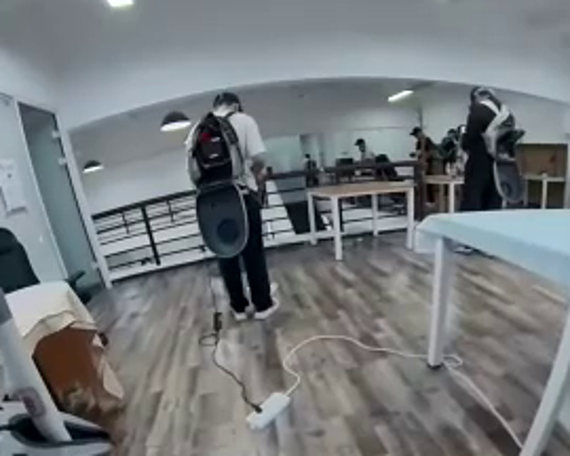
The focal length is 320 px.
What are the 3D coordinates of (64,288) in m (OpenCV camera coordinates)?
(-0.898, 0.189, 1.132)

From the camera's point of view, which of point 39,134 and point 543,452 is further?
point 39,134

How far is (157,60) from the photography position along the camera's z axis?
3.669 m

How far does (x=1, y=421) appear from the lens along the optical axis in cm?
16.4

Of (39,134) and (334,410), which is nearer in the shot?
(334,410)

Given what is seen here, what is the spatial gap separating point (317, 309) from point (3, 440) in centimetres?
228.1

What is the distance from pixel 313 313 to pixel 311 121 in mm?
3840

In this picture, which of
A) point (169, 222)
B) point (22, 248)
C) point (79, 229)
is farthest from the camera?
point (169, 222)

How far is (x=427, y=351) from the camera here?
5.251 feet

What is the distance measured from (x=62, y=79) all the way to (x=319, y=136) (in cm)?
368.0

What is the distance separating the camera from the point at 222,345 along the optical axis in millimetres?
1980

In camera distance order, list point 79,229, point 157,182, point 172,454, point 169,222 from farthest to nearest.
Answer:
point 157,182 > point 169,222 > point 79,229 > point 172,454

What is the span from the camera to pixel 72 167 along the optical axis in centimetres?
361.3

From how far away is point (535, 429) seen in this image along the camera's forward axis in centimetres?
74.6

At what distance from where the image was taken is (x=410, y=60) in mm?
4224

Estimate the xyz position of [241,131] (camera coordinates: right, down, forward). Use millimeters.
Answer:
(-274, -634, 2159)

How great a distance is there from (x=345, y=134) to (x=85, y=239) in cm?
419.2

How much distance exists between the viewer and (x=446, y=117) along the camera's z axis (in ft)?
18.243

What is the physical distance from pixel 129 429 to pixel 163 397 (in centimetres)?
26.4

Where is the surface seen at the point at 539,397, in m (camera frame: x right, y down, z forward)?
(1.185, 0.667, 1.084)

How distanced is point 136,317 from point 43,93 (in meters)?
2.733

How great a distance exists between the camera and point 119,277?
4135 millimetres

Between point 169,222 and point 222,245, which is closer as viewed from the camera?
point 222,245
